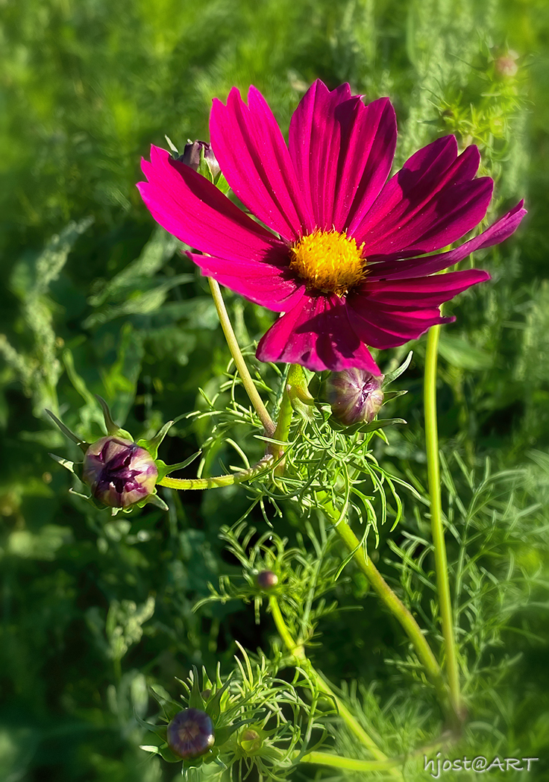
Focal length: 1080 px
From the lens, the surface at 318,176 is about 9.0 in away.
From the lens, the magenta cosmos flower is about 9.1 in away.
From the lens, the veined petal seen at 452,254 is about 7.6 in away.
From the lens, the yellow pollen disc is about 8.4 in away.
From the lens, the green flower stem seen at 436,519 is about 9.3 in away.
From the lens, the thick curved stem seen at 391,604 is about 9.0 in away.
